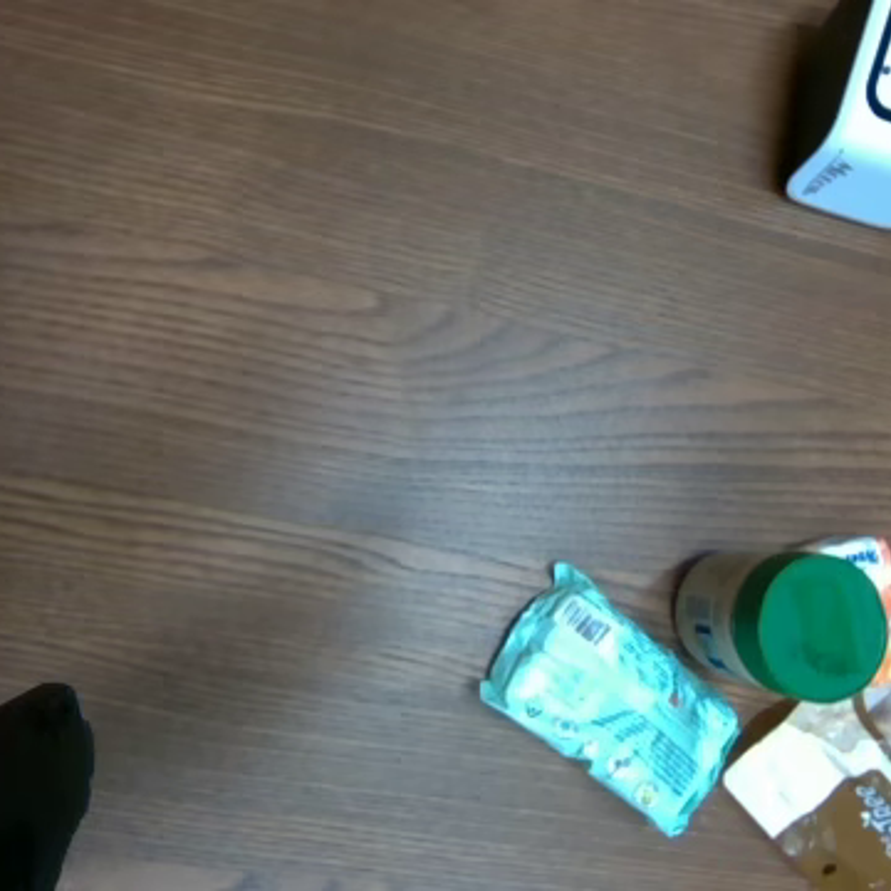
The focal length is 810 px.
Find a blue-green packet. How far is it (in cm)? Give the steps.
Position in the image: (587, 681)
Edges: (515, 624), (719, 773)
Size in pixels = √((719 - 515)² + (773 - 624)²) = 253 px
Physical size ≈ 12.2 cm
Distance from the camera = focal length × physical size / size in pixels = 810 × 12.2 / 253 = 39.1 cm
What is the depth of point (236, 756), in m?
0.38
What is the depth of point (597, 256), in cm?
44.3
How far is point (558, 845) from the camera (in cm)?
40.3
